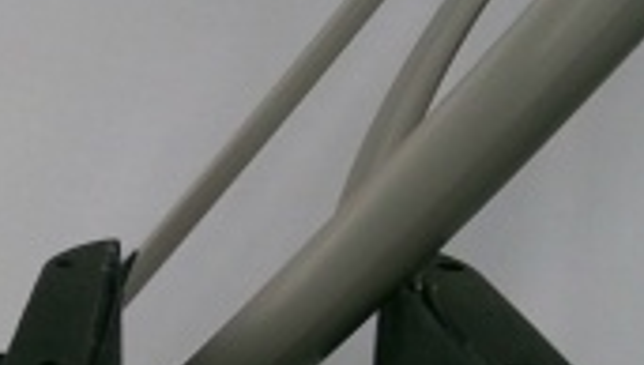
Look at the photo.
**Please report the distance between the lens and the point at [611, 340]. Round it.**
Depth: 0.20 meters.

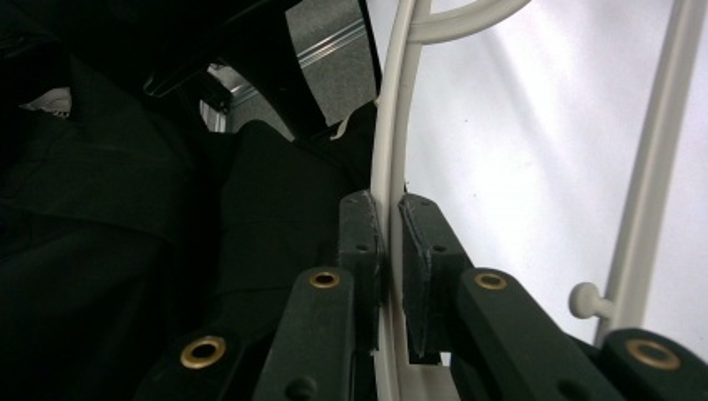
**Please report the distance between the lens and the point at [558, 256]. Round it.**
Depth: 0.18 meters.

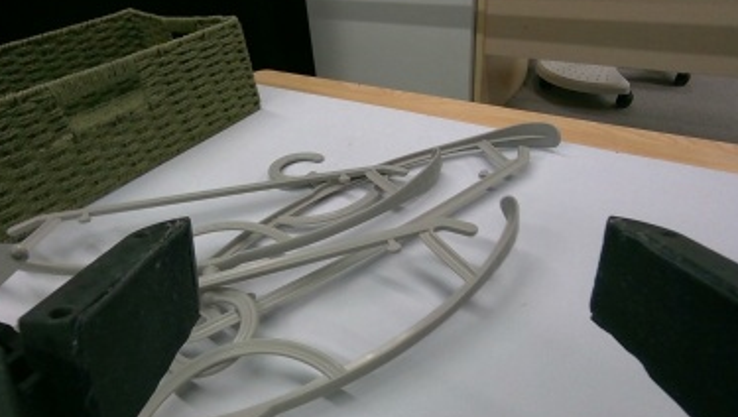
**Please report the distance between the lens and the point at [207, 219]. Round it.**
Depth: 0.39 meters.

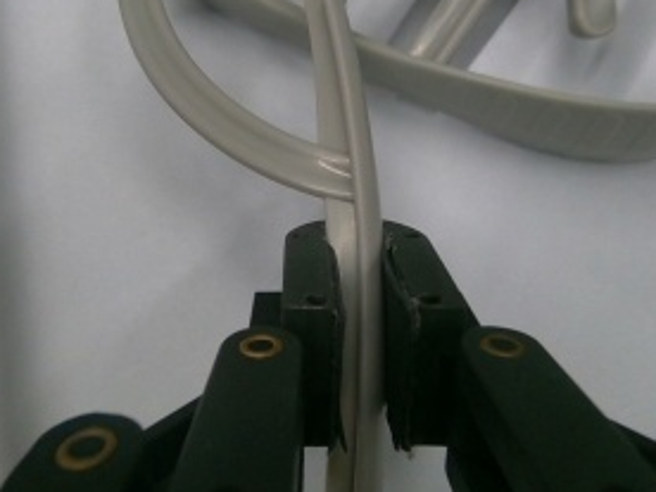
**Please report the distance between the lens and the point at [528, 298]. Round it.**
Depth: 0.12 meters.

